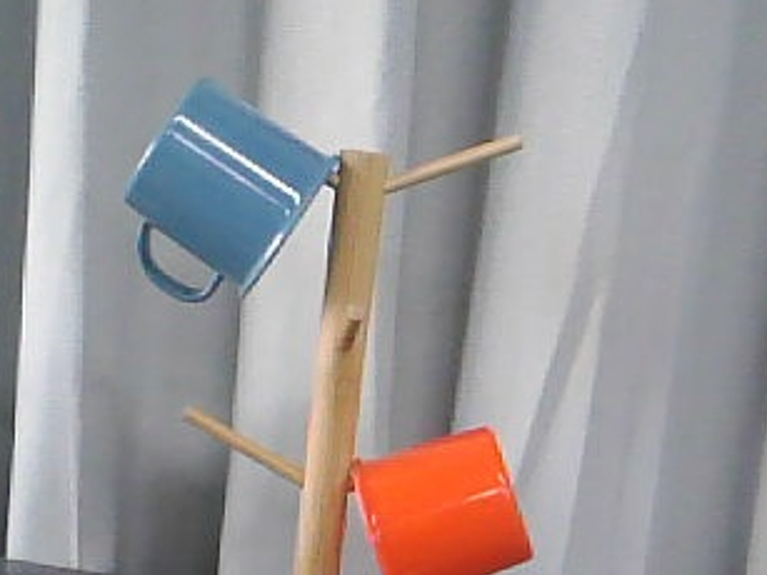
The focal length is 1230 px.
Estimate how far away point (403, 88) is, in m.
0.670
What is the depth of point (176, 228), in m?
0.520
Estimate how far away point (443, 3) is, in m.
0.677
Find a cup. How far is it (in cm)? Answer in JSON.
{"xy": [228, 178], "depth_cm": 50.6}
